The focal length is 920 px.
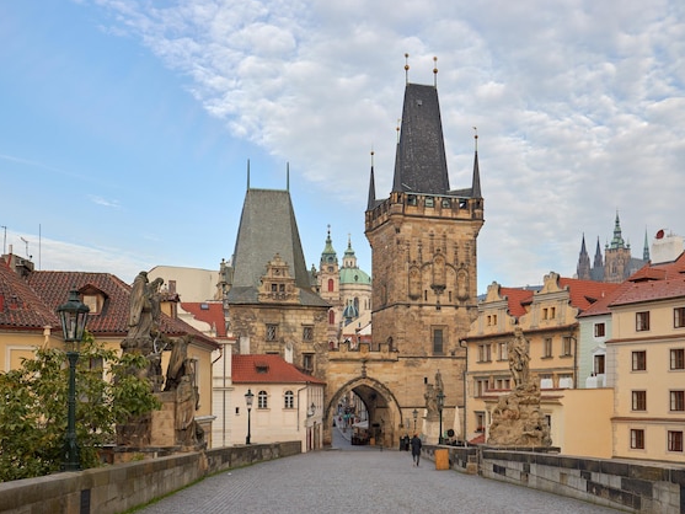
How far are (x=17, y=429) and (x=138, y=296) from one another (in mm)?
4968

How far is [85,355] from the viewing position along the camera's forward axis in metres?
19.0

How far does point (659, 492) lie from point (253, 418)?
157 feet

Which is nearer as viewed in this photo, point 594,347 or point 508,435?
point 508,435

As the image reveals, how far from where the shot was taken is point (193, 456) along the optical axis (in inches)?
831

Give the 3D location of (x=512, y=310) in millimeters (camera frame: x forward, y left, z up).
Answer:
(62106, -11520, -3632)

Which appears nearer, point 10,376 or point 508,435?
point 10,376

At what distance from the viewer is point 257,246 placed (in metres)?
78.3

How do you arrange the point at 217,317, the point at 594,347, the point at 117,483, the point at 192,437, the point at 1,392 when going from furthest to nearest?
the point at 217,317 > the point at 594,347 > the point at 192,437 > the point at 1,392 > the point at 117,483

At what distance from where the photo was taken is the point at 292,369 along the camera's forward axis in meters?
64.2

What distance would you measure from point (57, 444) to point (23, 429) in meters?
0.64

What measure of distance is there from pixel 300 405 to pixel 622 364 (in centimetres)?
2719

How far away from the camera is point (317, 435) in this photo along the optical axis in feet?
229

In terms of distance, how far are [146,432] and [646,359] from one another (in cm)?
2565

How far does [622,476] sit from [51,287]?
98.2 ft

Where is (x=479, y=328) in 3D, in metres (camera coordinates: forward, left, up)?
(63.91, -9.53, -5.02)

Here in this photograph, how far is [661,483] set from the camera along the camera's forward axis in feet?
46.4

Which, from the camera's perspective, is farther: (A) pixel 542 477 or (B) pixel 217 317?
(B) pixel 217 317

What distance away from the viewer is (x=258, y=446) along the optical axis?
3366 cm

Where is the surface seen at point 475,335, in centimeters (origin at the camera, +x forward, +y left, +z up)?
(6391, -927, -545)

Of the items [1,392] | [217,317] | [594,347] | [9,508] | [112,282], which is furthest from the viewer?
[217,317]

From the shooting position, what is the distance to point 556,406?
1655 inches

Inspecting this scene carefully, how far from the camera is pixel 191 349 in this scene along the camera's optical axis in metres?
43.6
